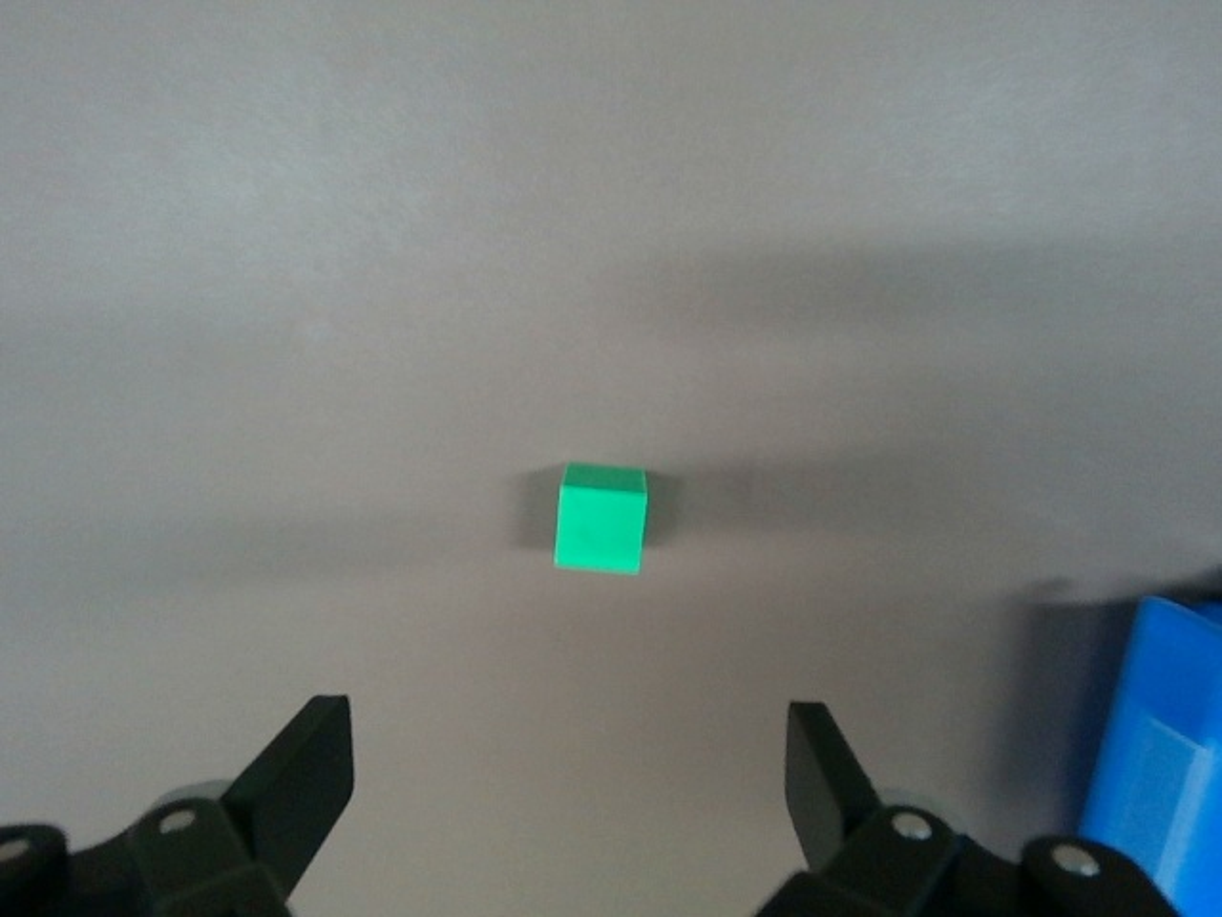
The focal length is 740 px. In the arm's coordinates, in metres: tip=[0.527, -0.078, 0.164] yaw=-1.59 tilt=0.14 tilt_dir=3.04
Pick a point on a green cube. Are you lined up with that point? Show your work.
Green cube: pixel (600, 514)
Spot straight below the gripper: (594, 545)
Error right in the picture ≈ 0.003 m
Error up in the picture ≈ 0.013 m
Picture right, in the arm's axes = (cos(yaw), sin(yaw)) = (cos(-1.59), sin(-1.59)) = (-0.019, -1.000)
Picture up, in the arm's axes = (-sin(yaw), cos(yaw)) = (1.000, -0.019)
Move = error right × picture right + error up × picture up = 0.003 × (-0.019, -1.000) + 0.013 × (1.000, -0.019) = (0.013, -0.003) m
Goal = tip + move = (0.527, -0.078) + (0.013, -0.003) = (0.540, -0.081) m
Distance to move = √(0.013² + (-0.003)²) = 0.013 m
Lined up (within 0.02 m)? 0.013 < 0.02, so yes
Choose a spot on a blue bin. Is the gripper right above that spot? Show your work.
Blue bin: pixel (1156, 791)
Spot straight below the gripper: (594, 545)
Error right in the picture ≈ 0.233 m
Error up in the picture ≈ -0.110 m
Picture right, in the arm's axes = (cos(yaw), sin(yaw)) = (cos(-1.59), sin(-1.59)) = (-0.019, -1.000)
Picture up, in the arm's axes = (-sin(yaw), cos(yaw)) = (1.000, -0.019)
Move = error right × picture right + error up × picture up = 0.233 × (-0.019, -1.000) + (-0.110) × (1.000, -0.019) = (-0.114, -0.231) m
Goal = tip + move = (0.527, -0.078) + (-0.114, -0.231) = (0.413, -0.309) m
Distance to move = √((-0.114)² + (-0.231)²) = 0.258 m
Lined up (within 0.02 m)? 0.258 ≥ 0.02, so no
